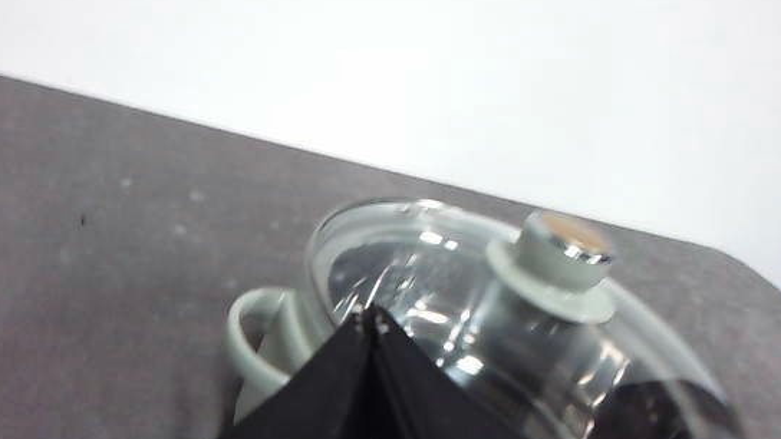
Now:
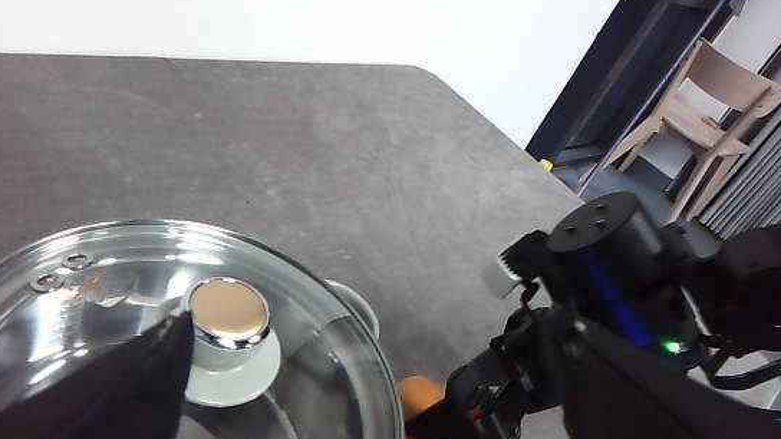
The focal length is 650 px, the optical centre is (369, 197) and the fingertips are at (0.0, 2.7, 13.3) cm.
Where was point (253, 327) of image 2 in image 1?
[596, 251]
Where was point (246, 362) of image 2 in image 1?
[579, 292]
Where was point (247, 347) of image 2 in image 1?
[589, 263]
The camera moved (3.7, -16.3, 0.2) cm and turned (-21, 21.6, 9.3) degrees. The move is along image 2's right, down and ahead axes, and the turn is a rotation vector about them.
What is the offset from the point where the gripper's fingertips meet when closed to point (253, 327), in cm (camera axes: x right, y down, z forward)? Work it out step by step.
Same point in image 1: (596, 251)
Lens distortion: small
With the camera's turn undone = (596, 251) rotated by (21, -21.6, -9.3) degrees = (331, -8)
Disparity in y = -8 - 327 = -335 px
Pixels from centre = -8 - 197 = -205 px
Depth = (focal length × move down - pixels from centre × move ahead) / disparity = (650 × (-16.3) - (-205) × 0.2) / (-335) = (-10595 - (-41)) / (-335) = -10554 / (-335) = 31.5 cm
Right of the camera = (x - centre x) × depth / focal length = (253 - 369) × 31.5 / 650 = -5.6 cm
Down from the camera = (y - centre y) × depth / focal length = (327 - 197) × 31.5 / 650 = 6.3 cm
From the fingertips = (right, down, depth) - fingertips = (-5.6, 6.3, 31.5) - (0.0, 2.7, 13.3) = (-5.6, 3.6, 18.2) cm
Between the fingers? no
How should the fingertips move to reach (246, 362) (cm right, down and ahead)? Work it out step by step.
Same point in image 1: (579, 292)
Lens distortion: small
With the camera's turn undone = (579, 292) rotated by (21, -21.6, -9.3) degrees = (320, 35)
Disparity in y = 35 - 362 = -327 px
Pixels from centre = 35 - 197 = -162 px
Depth = (focal length × move down - pixels from centre × move ahead) / disparity = (650 × (-16.3) - (-162) × 0.2) / (-327) = (-10595 - (-32.4)) / (-327) = -10562.6 / (-327) = 32.3 cm
Right of the camera = (x - centre x) × depth / focal length = (246 - 369) × 32.3 / 650 = -6.1 cm
Down from the camera = (y - centre y) × depth / focal length = (362 - 197) × 32.3 / 650 = 8.2 cm
From the fingertips = (right, down, depth) - fingertips = (-6.1, 8.2, 32.3) - (0.0, 2.7, 13.3) = (-6.1, 5.5, 19.0) cm
Between the fingers? no
